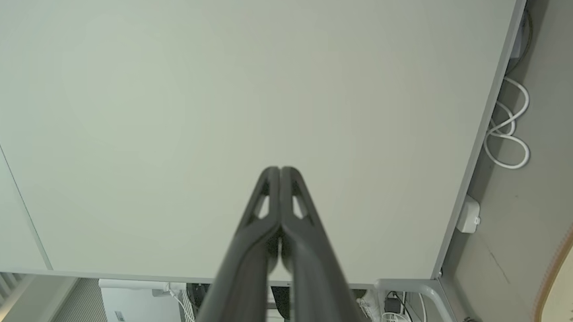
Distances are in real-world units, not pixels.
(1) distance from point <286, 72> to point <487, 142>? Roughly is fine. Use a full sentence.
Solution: Measured in 3D, the distance from point <286, 72> to point <487, 142> is 55 cm.
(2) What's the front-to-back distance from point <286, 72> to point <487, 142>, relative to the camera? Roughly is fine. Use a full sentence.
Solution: Along the optical axis, point <487, 142> is offset behind point <286, 72> by 15 cm.
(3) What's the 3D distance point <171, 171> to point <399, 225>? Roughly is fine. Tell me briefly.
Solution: Straight-line distance, point <171, 171> to point <399, 225>: 62 cm.
